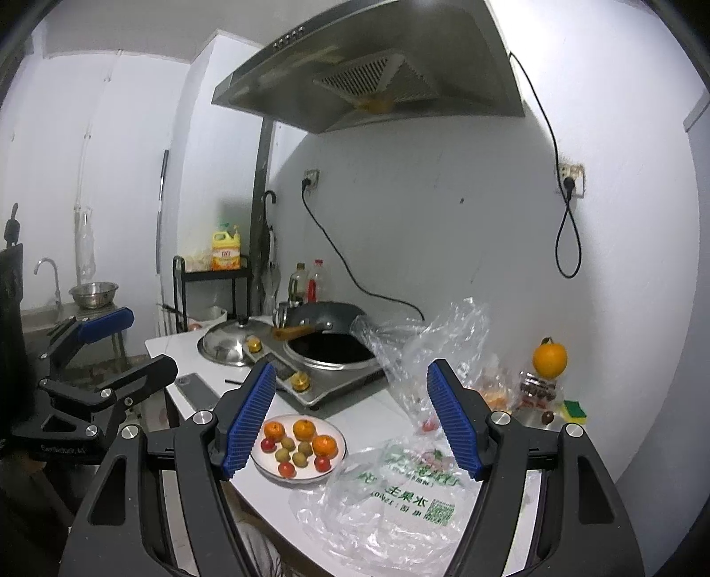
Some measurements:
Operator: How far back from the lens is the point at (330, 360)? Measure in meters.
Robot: 0.654 meters
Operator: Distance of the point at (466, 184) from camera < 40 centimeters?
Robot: No
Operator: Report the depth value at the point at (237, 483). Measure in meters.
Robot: 0.339 meters
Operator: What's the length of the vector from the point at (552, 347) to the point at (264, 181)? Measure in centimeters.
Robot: 137.7 centimeters
